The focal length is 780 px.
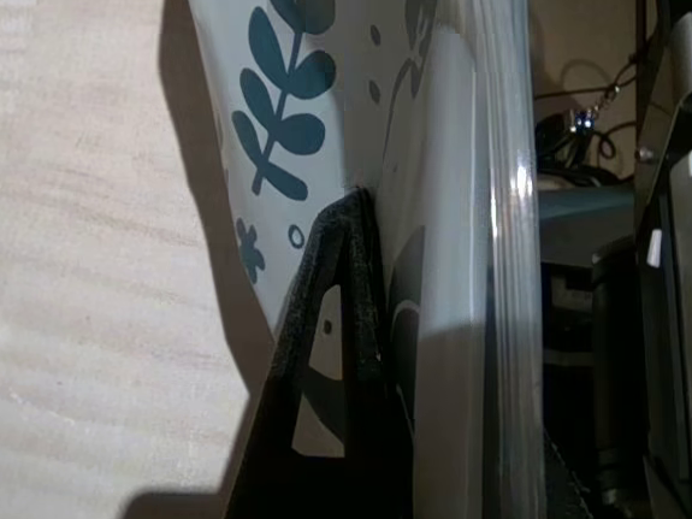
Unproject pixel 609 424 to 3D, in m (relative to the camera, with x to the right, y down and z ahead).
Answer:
(0.165, 0.103, 0.503)

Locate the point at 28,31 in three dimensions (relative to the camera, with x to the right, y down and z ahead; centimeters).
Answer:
(-9.3, -6.7, 22.4)

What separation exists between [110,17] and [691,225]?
0.32 meters

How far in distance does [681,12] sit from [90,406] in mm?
413

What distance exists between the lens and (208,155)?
0.733 feet

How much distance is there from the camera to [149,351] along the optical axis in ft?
0.66

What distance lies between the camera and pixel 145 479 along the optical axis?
19.2 centimetres

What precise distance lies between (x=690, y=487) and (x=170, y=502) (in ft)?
0.98

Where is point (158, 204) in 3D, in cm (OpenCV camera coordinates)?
(-5.2, -1.6, 21.6)

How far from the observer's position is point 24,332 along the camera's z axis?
0.20 m

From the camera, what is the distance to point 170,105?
226mm

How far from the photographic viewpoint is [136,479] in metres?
0.19

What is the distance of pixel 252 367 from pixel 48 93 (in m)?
0.10

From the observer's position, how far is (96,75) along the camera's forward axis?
8.82 inches

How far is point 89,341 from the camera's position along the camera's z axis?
0.20 metres

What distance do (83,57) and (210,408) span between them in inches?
4.27

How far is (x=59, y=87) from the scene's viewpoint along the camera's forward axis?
0.22 metres

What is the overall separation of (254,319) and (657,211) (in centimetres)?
31.6
